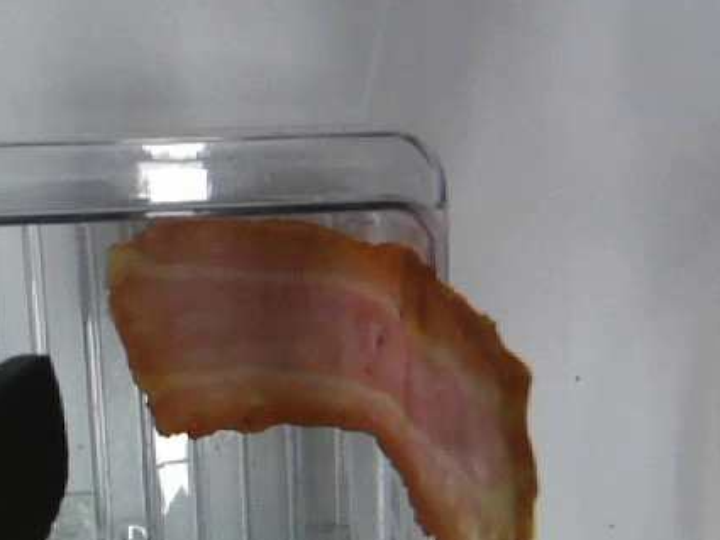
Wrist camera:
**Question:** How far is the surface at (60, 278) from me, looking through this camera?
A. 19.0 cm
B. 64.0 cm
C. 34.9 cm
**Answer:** A. 19.0 cm

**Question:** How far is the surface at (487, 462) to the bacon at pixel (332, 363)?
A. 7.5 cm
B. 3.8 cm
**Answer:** A. 7.5 cm

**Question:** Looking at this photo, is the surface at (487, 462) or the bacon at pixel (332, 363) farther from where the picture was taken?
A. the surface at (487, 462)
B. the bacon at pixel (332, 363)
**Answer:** B. the bacon at pixel (332, 363)

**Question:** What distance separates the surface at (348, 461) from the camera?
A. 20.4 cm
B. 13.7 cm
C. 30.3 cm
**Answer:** A. 20.4 cm

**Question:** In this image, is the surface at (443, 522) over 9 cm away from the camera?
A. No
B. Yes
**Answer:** B. Yes

